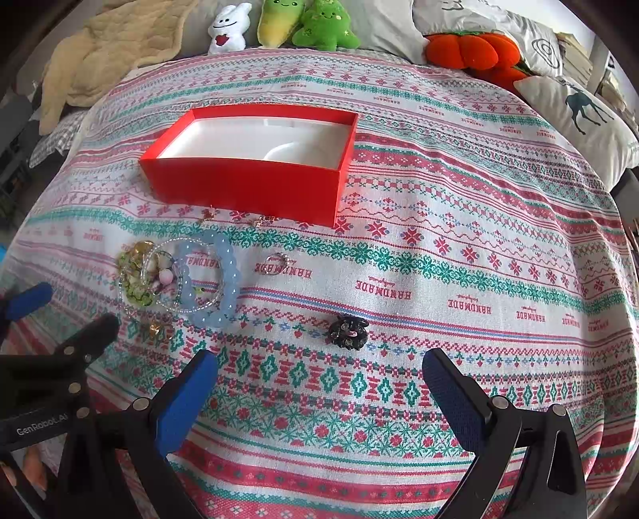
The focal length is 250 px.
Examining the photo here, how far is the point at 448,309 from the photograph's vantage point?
6.26 inches

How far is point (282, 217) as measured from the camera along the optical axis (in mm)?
191

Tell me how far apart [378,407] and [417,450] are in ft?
0.13

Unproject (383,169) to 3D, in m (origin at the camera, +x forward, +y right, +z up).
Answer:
(0.219, 0.062, 0.109)

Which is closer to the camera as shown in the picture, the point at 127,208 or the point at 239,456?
the point at 239,456

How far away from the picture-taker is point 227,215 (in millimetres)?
192

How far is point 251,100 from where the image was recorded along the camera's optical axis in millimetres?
252

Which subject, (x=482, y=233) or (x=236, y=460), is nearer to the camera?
(x=236, y=460)

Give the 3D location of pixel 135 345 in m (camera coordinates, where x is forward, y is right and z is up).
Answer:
(0.138, -0.135, -0.047)

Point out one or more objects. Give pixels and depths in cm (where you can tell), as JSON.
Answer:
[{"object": "silver ring", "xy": [276, 263]}, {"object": "deer pillow", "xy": [580, 111]}, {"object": "clear bead strand", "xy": [180, 280]}, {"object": "cloth", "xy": [439, 248], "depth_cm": 17.9}, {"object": "pale blue bead bracelet", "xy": [223, 276]}, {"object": "small black hair clip", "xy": [347, 330], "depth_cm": 14.6}]

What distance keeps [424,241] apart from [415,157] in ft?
0.35

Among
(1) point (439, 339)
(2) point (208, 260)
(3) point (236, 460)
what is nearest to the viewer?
(3) point (236, 460)

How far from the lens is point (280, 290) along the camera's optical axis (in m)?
0.16

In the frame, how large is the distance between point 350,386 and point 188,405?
0.09 m

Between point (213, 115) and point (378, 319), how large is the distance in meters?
0.25

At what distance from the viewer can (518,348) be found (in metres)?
0.14

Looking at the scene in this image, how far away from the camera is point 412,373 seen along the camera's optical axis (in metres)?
0.14

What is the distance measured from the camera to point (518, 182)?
0.755ft
